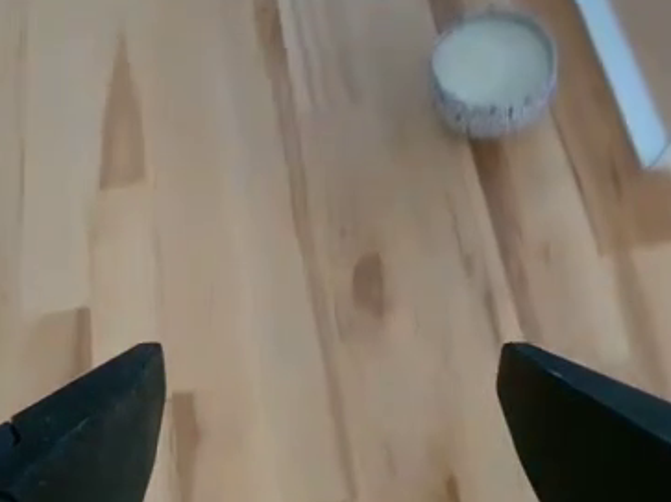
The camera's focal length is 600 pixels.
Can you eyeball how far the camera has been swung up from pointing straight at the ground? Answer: 21°
